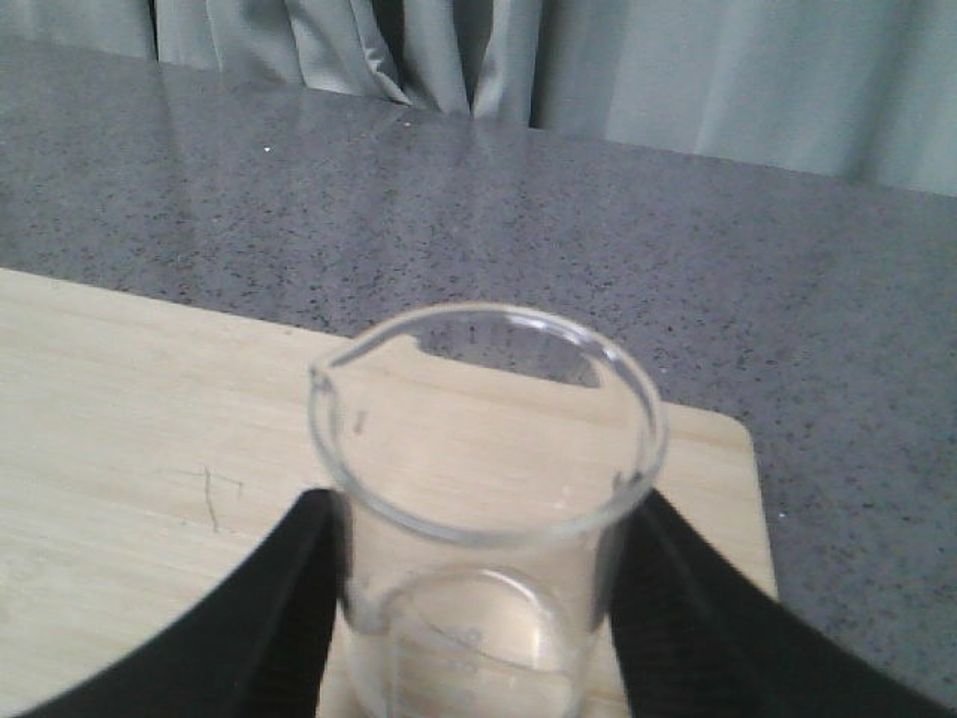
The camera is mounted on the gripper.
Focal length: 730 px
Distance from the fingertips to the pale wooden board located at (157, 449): 9.4 cm.
